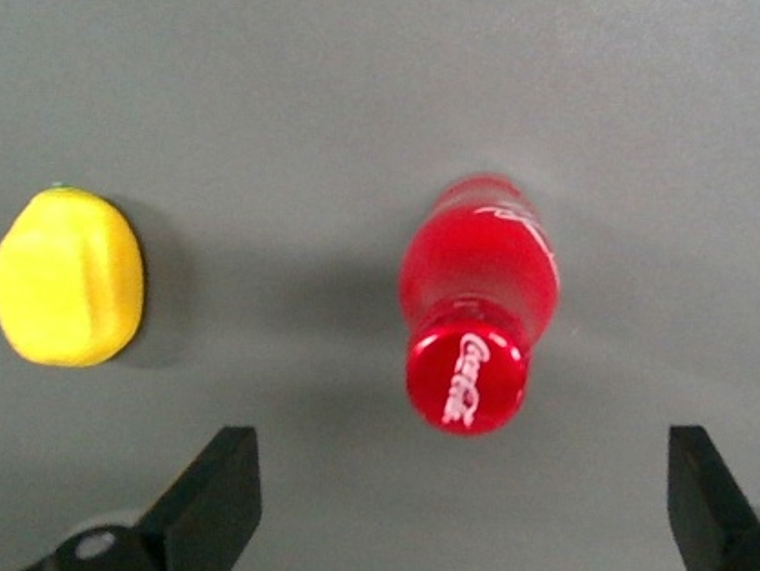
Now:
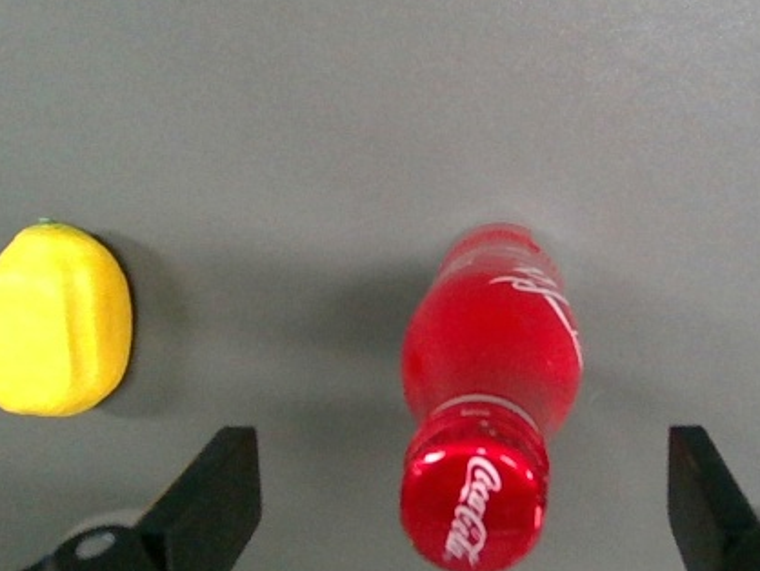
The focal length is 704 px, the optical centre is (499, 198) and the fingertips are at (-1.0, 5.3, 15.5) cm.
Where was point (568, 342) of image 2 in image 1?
[545, 261]
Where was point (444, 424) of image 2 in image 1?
[440, 313]
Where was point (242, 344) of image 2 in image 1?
[246, 299]
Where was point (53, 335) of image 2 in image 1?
[73, 289]
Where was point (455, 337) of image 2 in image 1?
[445, 254]
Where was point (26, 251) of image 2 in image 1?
[43, 212]
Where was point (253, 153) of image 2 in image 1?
[250, 116]
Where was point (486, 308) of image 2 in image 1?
[471, 231]
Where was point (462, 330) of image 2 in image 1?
[451, 249]
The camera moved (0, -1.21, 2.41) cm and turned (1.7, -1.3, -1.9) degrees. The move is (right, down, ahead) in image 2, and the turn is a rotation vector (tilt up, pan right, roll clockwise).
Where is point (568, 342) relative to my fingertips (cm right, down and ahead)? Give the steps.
Match in image 1: (545, 261)
Lens distortion: small
Without the rotation = (545, 261) rotated by (-1.7, 1.3, 1.9) degrees = (559, 284)
Shift in y = 284 - 342 = -58 px
Pixels from centre = 284 - 198 = 86 px
Depth = (focal length × move down - pixels from centre × move ahead) / shift = (704 × (-1.21) - 86 × 2.41) / (-58) = (-851.84 - 207.26) / (-58) = -1059.1 / (-58) = 18.3 cm
Right of the camera = (x - centre x) × depth / focal length = (568 - 499) × 18.3 / 704 = 1.8 cm
Down from the camera = (y - centre y) × depth / focal length = (342 - 198) × 18.3 / 704 = 3.7 cm
From the fingertips = (right, down, depth) - fingertips = (1.8, 3.7, 18.3) - (-1.0, 5.3, 15.5) = (2.8, -1.6, 2.8) cm
If I closed now, would that point be between the fingertips? no
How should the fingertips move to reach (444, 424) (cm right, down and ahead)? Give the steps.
Match in image 1: (440, 313)
Lens distortion: small
Without the rotation = (440, 313) rotated by (-1.7, 1.3, 1.9) degrees = (452, 333)
Shift in y = 333 - 424 = -91 px
Pixels from centre = 333 - 198 = 135 px
Depth = (focal length × move down - pixels from centre × move ahead) / shift = (704 × (-1.21) - 135 × 2.41) / (-91) = (-851.84 - 325.35) / (-91) = -1177.19 / (-91) = 12.9 cm
Right of the camera = (x - centre x) × depth / focal length = (444 - 499) × 12.9 / 704 = -1.0 cm
Down from the camera = (y - centre y) × depth / focal length = (424 - 198) × 12.9 / 704 = 4.1 cm
From the fingertips = (right, down, depth) - fingertips = (-1.0, 4.1, 12.9) - (-1.0, 5.3, 15.5) = (0.0, -1.2, -2.6) cm
If I closed now, would that point be between the fingertips? maybe
